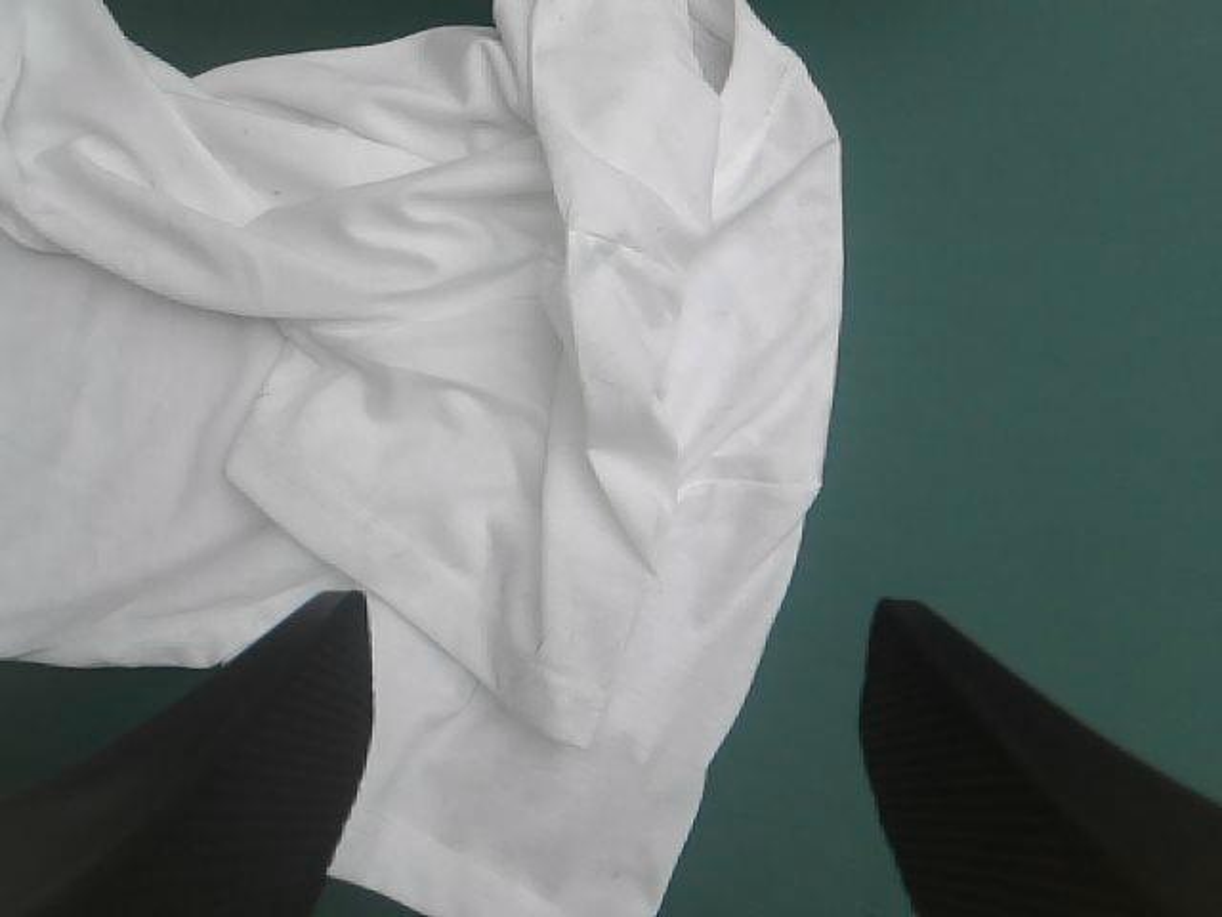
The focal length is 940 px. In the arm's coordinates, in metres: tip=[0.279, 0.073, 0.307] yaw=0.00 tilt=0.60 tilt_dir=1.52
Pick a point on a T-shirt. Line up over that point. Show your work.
T-shirt: pixel (573, 419)
Spot straight below the gripper: (587, 649)
Gap right in the picture ≈ -0.007 m
Gap up in the picture ≈ 0.084 m
Picture right, in the arm's axes = (cos(yaw), sin(yaw)) = (cos(0.00), sin(0.00)) = (1.000, 0.000)
Picture up, in the arm's axes = (-sin(yaw), cos(yaw)) = (0.000, 1.000)
Move = gap right * picture right + gap up * picture up = -0.007 * (1.000, 0.000) + 0.084 * (0.000, 1.000) = (-0.007, 0.084) m
New position = tip + move = (0.279, 0.073) + (-0.007, 0.084) = (0.272, 0.157) m
Length of the move = sqrt((-0.007)^2 + 0.084^2) = 0.084 m
Lined up before moving (within 0.02 m)? 0.084 >= 0.02, so no
